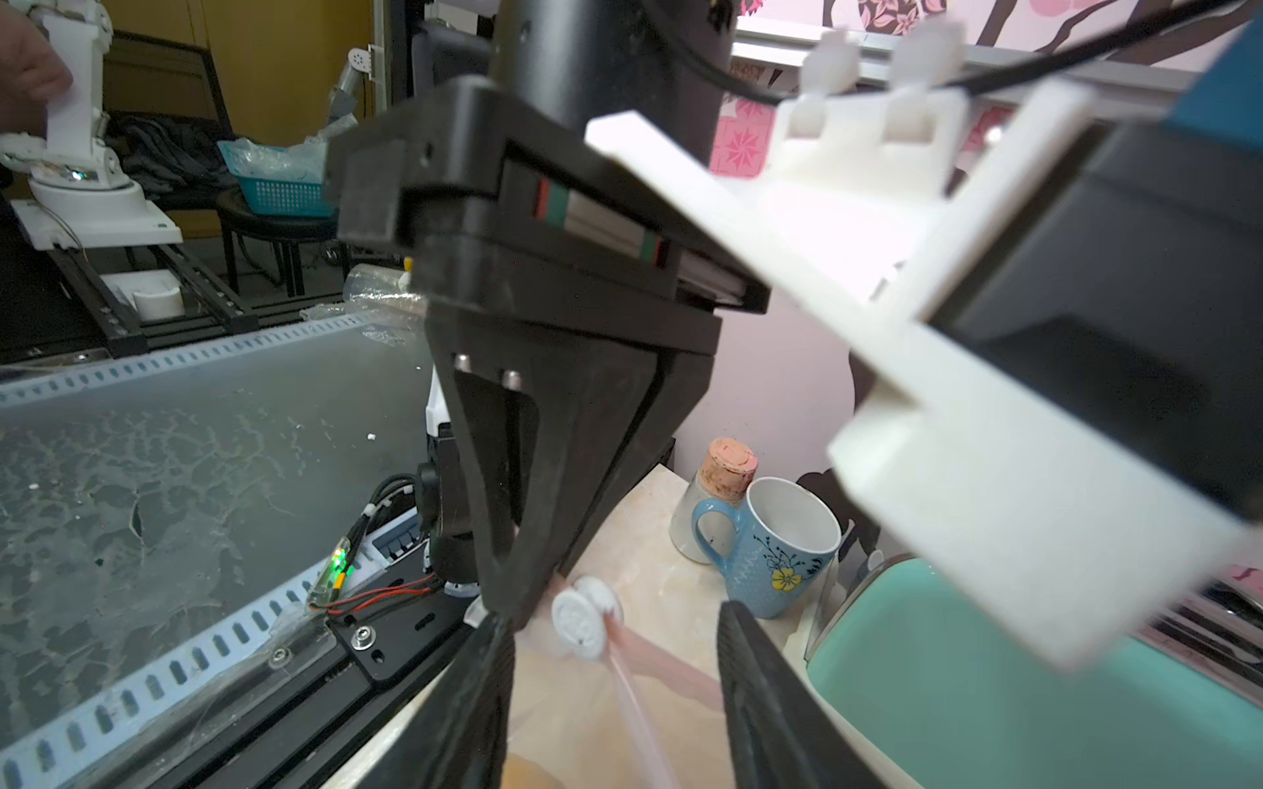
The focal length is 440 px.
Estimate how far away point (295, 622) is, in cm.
31.6
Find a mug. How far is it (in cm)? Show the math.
Position in the image: (773, 582)
Opposite edges: (719, 570), (827, 507)
Span in pixels = √((827 − 719)² + (570 − 507)²) = 125 px
True span ≈ 11.2 cm
Distance from the camera = focal length × true span ÷ span in pixels = 440 × 11.2 ÷ 125 = 39.4 cm
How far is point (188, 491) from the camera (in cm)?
38.1
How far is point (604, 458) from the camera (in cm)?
9.9
